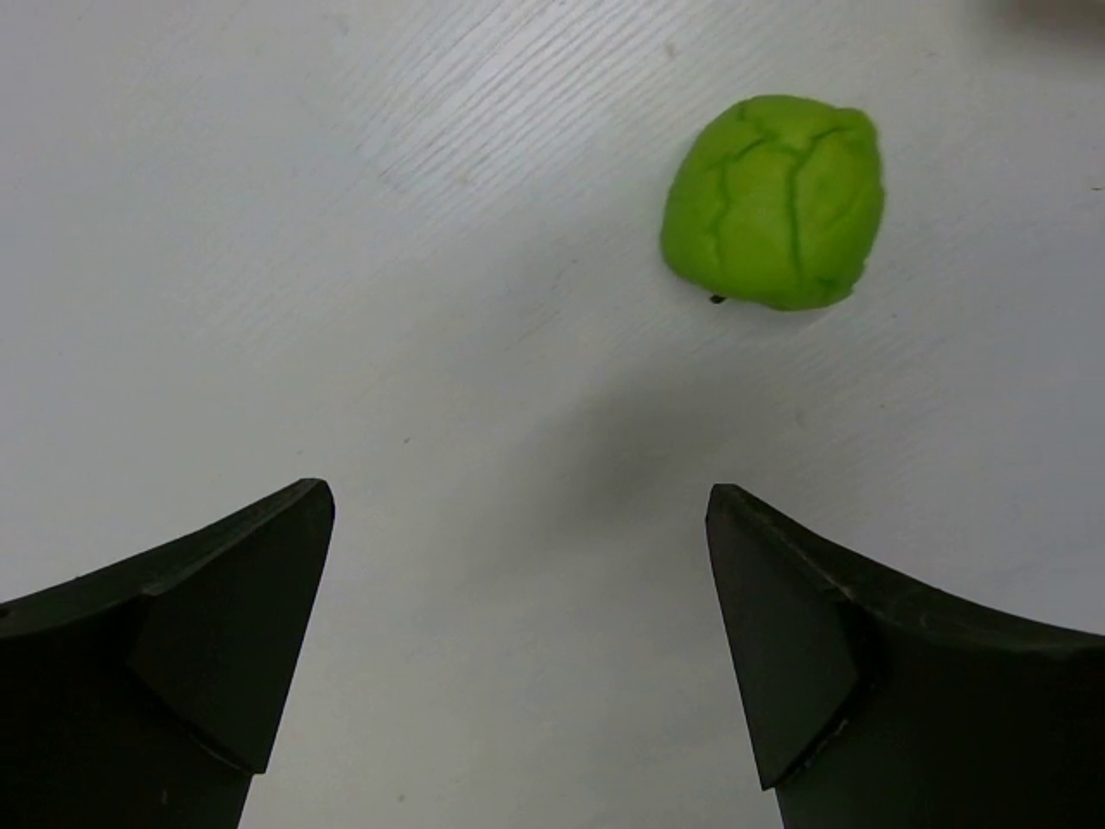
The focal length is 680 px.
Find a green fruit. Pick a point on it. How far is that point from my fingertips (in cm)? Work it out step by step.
Where the fingertips would meet: at (515, 497), depth ~ 14.9 cm
Green fruit: at (776, 202), depth ~ 19.7 cm
Forward = object depth - fingertip depth = 19.7 - 14.9 = 4.8 cm
Right of the fingertips ~ 7.4 cm
Down from the fingertips ~ -8.0 cm
Distance = sqrt(forward**2 + right**2 + down**2) = sqrt(4.8**2 + 7.4**2 + (-8.0)**2) = 11.9 cm
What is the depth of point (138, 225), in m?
0.296
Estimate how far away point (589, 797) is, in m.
0.362
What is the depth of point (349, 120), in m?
0.269
